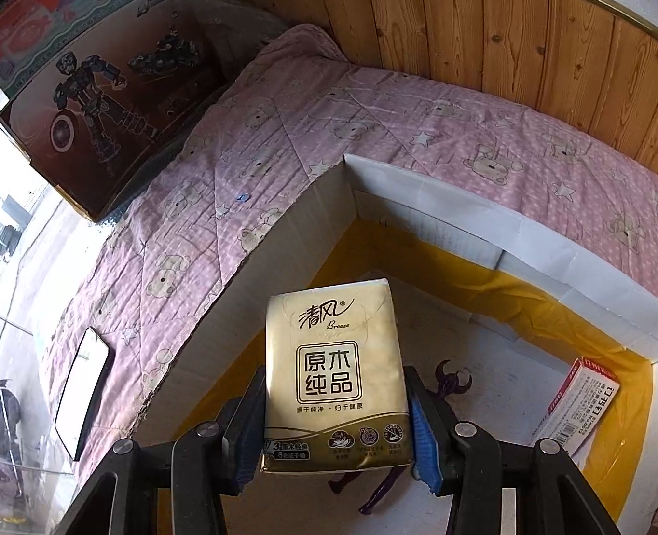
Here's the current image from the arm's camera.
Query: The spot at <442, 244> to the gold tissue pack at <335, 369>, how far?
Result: 0.093 m
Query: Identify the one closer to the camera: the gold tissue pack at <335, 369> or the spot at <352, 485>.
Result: the gold tissue pack at <335, 369>
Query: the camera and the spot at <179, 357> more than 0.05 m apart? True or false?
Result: true
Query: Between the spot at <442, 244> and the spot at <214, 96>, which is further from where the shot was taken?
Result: the spot at <214, 96>
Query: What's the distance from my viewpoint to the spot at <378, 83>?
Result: 0.416 m
